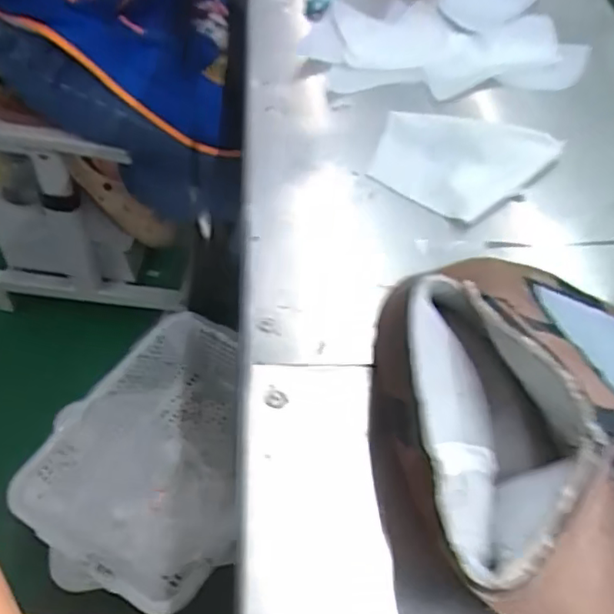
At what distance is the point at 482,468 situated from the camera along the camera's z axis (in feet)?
0.889

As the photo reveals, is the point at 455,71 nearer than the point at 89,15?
Yes

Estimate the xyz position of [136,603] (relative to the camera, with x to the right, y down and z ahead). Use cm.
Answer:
(-21.3, 37.1, 75.4)

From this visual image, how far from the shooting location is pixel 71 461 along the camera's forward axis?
92.1 cm

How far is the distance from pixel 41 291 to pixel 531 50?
3.315ft

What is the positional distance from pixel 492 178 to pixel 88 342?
1.015 meters

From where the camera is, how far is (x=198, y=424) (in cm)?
105.6

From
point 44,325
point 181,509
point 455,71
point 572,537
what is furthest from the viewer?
point 44,325

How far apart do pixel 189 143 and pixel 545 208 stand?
54.4 centimetres

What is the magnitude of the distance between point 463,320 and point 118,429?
2.540 feet

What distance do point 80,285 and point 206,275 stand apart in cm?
25.4

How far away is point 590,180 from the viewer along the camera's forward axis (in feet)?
1.556

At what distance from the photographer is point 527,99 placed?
0.515m

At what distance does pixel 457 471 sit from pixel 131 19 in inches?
30.97

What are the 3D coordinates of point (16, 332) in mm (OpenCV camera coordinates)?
(-613, 54, 1270)

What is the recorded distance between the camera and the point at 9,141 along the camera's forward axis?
0.920 metres

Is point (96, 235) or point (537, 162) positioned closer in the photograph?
point (537, 162)

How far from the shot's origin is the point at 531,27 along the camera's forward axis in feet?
1.908

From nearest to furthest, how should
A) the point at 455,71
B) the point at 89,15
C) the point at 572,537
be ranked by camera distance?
1. the point at 572,537
2. the point at 455,71
3. the point at 89,15

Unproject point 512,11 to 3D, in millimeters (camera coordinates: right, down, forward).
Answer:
(223, -320, 654)

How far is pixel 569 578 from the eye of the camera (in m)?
0.234

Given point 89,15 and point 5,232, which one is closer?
point 89,15

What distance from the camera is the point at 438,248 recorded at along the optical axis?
42.1 centimetres
